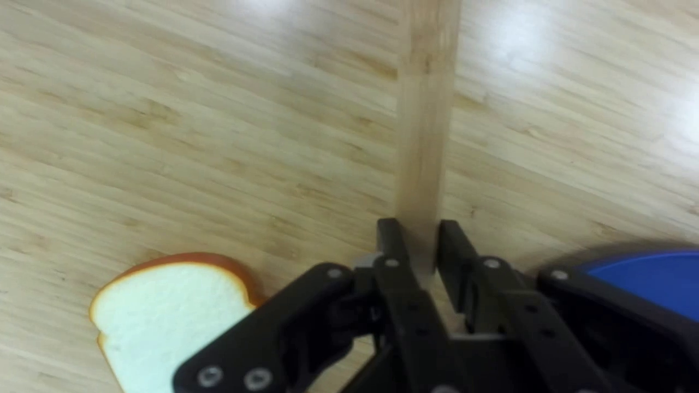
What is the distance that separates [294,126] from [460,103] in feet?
0.291

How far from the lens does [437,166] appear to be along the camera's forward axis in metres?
0.156

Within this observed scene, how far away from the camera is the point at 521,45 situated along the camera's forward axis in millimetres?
199

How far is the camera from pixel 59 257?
0.248 metres

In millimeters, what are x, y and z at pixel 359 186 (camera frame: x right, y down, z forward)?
(6, -7, 226)

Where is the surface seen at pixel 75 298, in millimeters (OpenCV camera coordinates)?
(-175, 64, 257)

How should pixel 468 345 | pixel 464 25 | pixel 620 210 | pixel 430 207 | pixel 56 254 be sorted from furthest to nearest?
pixel 56 254 > pixel 620 210 > pixel 464 25 > pixel 430 207 > pixel 468 345

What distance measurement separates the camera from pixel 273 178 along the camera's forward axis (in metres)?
0.227

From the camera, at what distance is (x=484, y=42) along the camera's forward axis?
20.0cm

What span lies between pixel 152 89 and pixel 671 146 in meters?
0.278

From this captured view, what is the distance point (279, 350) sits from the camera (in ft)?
0.297

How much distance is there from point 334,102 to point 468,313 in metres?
0.127

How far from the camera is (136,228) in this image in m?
0.240

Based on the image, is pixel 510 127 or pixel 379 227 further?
pixel 510 127

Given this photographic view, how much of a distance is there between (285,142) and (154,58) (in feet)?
0.260

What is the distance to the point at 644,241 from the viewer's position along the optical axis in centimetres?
23.1

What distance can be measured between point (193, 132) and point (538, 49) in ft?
0.607

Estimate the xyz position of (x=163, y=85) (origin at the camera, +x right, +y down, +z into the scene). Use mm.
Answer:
(-99, -60, 212)

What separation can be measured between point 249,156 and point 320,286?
12.9 centimetres

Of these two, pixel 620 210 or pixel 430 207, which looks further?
pixel 620 210

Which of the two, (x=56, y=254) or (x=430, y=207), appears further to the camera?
(x=56, y=254)

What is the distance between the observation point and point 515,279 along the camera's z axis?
119 mm

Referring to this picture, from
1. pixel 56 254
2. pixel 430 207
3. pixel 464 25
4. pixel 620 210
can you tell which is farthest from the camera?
pixel 56 254
